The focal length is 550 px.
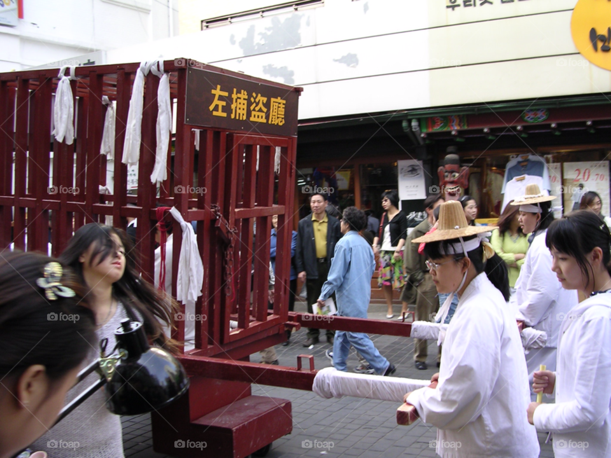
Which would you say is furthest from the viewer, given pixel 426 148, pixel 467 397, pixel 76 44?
pixel 76 44

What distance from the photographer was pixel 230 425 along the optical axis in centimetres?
369

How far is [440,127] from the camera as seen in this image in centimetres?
869

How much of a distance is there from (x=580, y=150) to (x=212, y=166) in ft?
22.3

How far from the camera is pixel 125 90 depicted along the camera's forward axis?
383cm

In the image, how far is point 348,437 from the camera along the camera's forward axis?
4621 millimetres

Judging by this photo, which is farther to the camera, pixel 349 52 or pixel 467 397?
pixel 349 52

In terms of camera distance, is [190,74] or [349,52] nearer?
[190,74]

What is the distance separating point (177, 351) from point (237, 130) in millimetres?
1649

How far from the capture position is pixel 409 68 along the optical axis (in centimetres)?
925

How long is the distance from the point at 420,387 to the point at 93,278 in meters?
1.66

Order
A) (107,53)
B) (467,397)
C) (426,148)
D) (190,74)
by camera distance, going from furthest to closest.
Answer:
(107,53) → (426,148) → (190,74) → (467,397)

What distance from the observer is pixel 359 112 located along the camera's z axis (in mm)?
9656

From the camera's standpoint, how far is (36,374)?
105 cm

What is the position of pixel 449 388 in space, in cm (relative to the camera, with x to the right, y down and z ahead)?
(54, 60, 204)

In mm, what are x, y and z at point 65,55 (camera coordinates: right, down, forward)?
(-6797, -4907, 15438)

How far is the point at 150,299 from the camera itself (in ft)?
9.78

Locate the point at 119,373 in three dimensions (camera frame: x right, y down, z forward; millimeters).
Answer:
(-540, 421, 1588)

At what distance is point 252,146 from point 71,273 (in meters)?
3.03

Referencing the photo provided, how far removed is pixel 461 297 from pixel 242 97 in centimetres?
238

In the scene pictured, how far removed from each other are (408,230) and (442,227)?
5.68 meters

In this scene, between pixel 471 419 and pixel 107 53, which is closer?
pixel 471 419

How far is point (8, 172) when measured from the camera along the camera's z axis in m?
4.74
